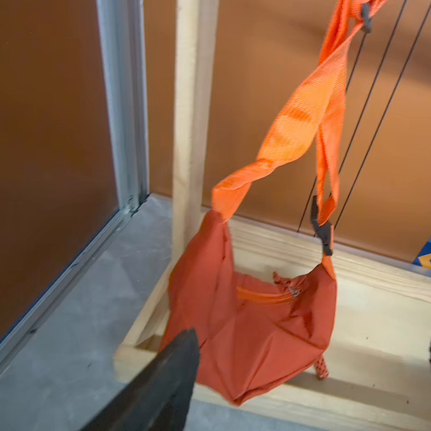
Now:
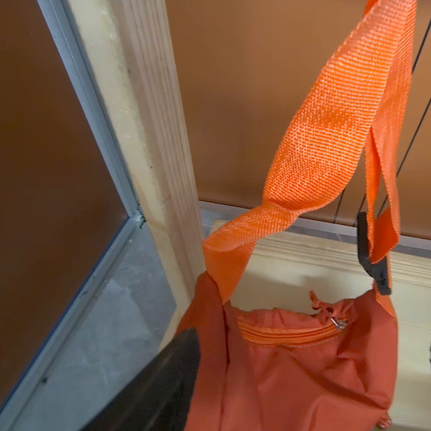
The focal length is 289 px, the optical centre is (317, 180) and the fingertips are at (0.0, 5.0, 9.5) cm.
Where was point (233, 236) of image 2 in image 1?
[238, 179]
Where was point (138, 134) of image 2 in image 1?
[190, 103]
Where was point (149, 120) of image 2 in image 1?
[197, 96]
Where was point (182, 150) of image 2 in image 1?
[204, 136]
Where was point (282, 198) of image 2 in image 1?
[268, 157]
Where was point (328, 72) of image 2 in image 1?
[298, 91]
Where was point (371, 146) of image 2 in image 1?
[320, 137]
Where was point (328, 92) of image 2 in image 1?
[298, 101]
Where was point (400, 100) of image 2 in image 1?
[339, 118]
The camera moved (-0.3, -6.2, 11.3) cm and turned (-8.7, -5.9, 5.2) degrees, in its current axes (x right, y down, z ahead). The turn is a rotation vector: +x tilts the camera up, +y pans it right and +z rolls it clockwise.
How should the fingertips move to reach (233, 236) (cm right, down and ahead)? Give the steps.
Match in image 1: (238, 179)
Lens distortion: small
With the camera's turn undone = (238, 179) rotated by (8.7, 5.9, -5.2) degrees = (267, 141)
Disparity in y = 141 - 236 = -95 px
Pixels from centre = 141 - 180 = -39 px
Depth = (focal length * move down - pixels from centre * move ahead) / disparity = (289 * (-6.2) - (-39) * 11.3) / (-95) = (-1791.8 - (-440.7)) / (-95) = -1351.1 / (-95) = 14.2 cm
Right of the camera ≈ -4.1 cm
Down from the camera ≈ 2.6 cm
Offset = (right, down, depth) - fingertips = (-4.1, 2.6, 14.2) - (0.0, 5.0, 9.5) = (-4.1, -2.4, 4.7) cm
Between the fingers? no
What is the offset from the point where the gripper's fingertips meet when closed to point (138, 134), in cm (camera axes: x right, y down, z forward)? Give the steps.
Match in image 1: (190, 103)
Lens distortion: small
With the camera's turn undone = (190, 103) rotated by (8.7, 5.9, -5.2) degrees = (210, 69)
Disparity in x = 210 - 138 = 72 px
Pixels from centre = 210 - 317 = -107 px
Depth = (focal length * move right - pixels from centre * move ahead) / disparity = (289 * (-0.3) - (-107) * 11.3) / 72 = (-86.7 - (-1209.1)) / 72 = 1122.4 / 72 = 15.6 cm
Right of the camera ≈ -9.6 cm
Down from the camera ≈ -2.3 cm
Offset = (right, down, depth) - fingertips = (-9.6, -2.3, 15.6) - (0.0, 5.0, 9.5) = (-9.6, -7.3, 6.1) cm
Between the fingers? no
